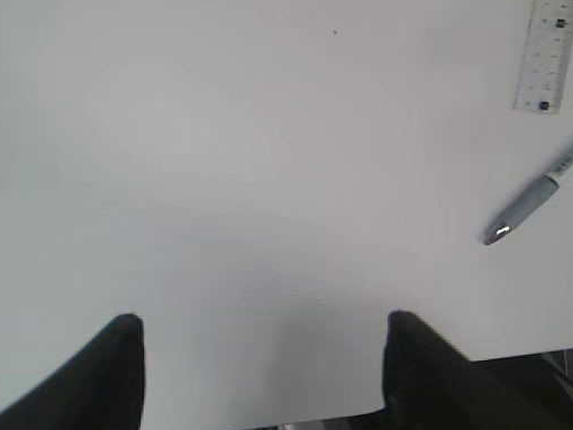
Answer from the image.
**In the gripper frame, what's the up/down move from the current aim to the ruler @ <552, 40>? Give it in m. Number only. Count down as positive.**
-0.05

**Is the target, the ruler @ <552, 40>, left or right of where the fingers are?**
right

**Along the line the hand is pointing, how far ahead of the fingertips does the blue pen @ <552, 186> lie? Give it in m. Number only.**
0.23

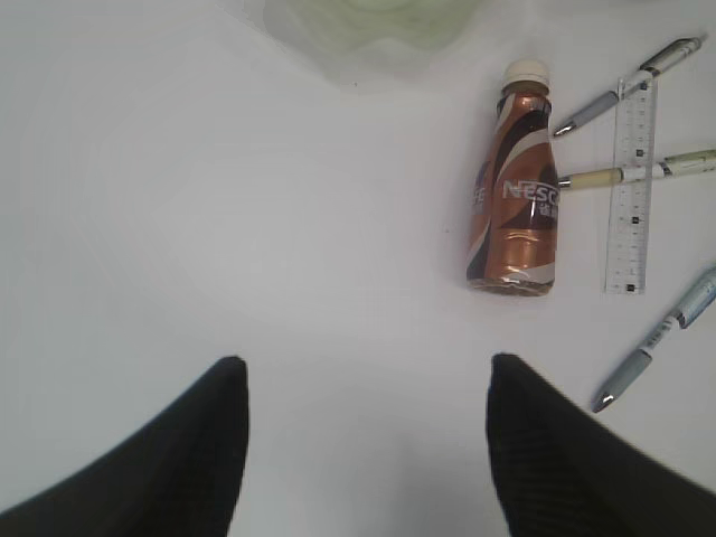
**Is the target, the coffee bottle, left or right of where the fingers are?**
right

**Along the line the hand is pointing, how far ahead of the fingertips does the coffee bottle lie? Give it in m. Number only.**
0.25

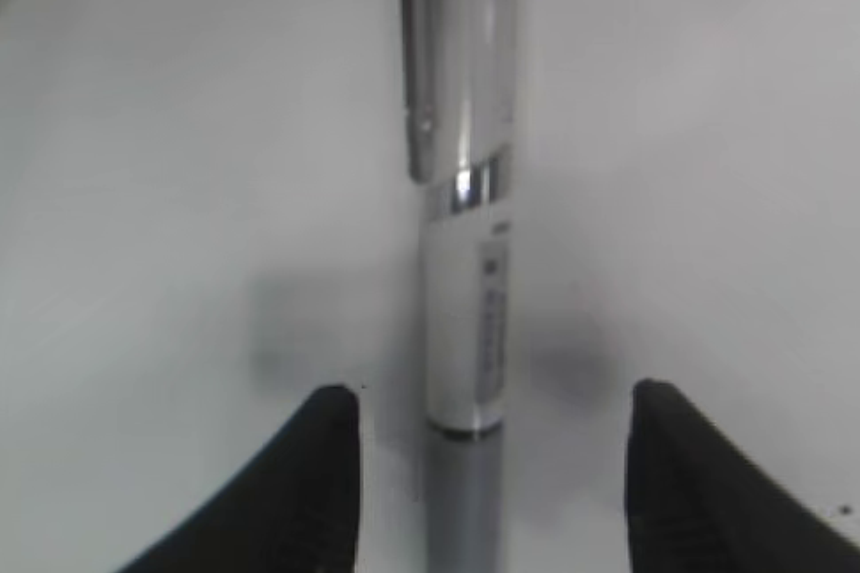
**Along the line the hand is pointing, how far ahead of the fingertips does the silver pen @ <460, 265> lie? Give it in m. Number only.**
0.01

